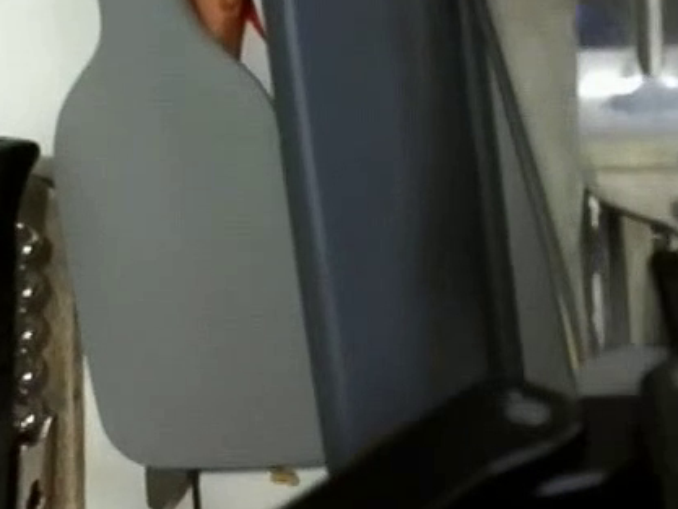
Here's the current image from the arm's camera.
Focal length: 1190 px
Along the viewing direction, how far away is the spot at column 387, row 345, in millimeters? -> Looks like 202 millimeters.
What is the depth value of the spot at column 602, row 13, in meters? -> Somewhere near 0.165 meters.
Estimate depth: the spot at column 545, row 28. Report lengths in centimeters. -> Estimated at 20.7 centimeters.
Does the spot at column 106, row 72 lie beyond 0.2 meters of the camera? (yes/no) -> Yes.
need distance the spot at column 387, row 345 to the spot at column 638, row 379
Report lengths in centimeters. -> roughly 7.0 centimeters
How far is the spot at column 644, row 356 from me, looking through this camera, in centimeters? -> Roughly 14.4 centimeters from the viewpoint.
